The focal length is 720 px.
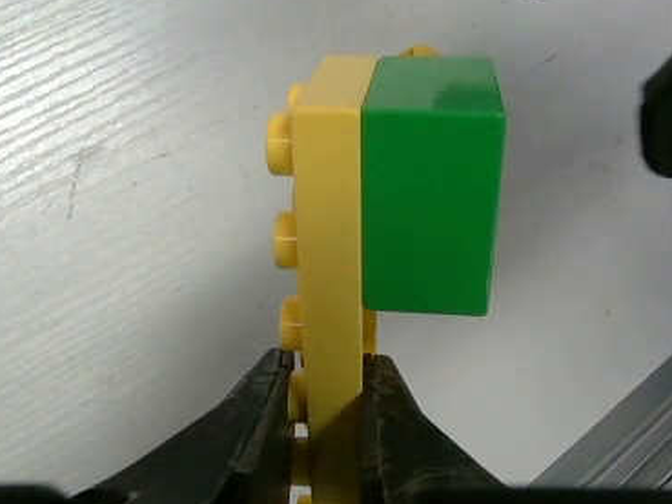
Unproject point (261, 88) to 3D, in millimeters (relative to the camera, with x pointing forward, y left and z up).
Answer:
(267, 27, 60)

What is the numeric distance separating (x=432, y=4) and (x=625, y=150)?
4.67 inches

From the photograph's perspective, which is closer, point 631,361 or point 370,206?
point 370,206

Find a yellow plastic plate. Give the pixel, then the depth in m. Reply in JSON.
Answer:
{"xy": [328, 208], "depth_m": 0.104}

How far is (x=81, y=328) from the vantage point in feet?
0.783

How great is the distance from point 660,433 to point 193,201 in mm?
251

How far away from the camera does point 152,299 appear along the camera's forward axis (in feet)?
0.816

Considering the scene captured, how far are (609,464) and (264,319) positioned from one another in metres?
0.184

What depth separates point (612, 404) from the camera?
331mm

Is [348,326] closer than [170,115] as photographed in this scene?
Yes

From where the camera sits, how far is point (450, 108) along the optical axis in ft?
0.317

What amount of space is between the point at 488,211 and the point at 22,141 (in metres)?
0.184

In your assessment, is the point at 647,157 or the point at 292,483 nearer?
the point at 647,157

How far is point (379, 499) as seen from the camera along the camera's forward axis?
0.075 m

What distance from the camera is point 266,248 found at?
0.266m

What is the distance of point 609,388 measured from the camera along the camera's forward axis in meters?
0.330

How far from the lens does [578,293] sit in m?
0.324

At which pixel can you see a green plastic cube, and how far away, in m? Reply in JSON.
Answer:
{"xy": [428, 188], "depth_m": 0.100}

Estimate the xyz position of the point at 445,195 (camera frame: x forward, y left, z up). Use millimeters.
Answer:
(100, -15, 8)
